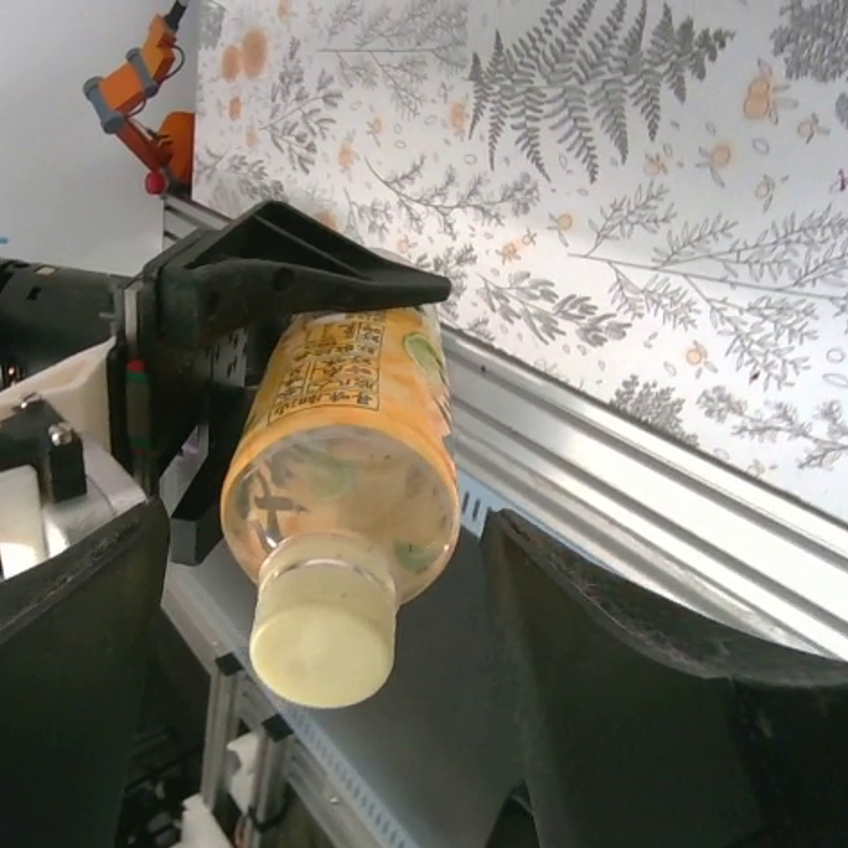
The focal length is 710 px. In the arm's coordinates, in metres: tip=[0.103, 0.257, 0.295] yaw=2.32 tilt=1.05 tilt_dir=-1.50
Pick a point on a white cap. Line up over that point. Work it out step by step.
White cap: pixel (322, 638)
Going straight down, the gripper lands at: (442, 483)
Offset right in the picture ~ 0.013 m (measured parallel to the ground, though from here the point appears left of the landing spot)
Offset up in the picture ~ -0.019 m
Picture right, in the arm's axes = (cos(yaw), sin(yaw)) = (cos(2.32), sin(2.32)) = (-0.681, 0.732)
Picture up, in the arm's axes = (-sin(yaw), cos(yaw)) = (-0.732, -0.681)
Move = offset right * picture right + offset up * picture up = 0.013 * (-0.681, 0.732) + (-0.019) * (-0.732, -0.681) = (0.005, 0.022) m
Target = tip + move = (0.103, 0.257) + (0.005, 0.022) = (0.108, 0.279) m
Distance to move = sqrt(0.005**2 + 0.022**2) = 0.023 m
Already lined up (within 0.02 m)? 0.023 >= 0.02, so no
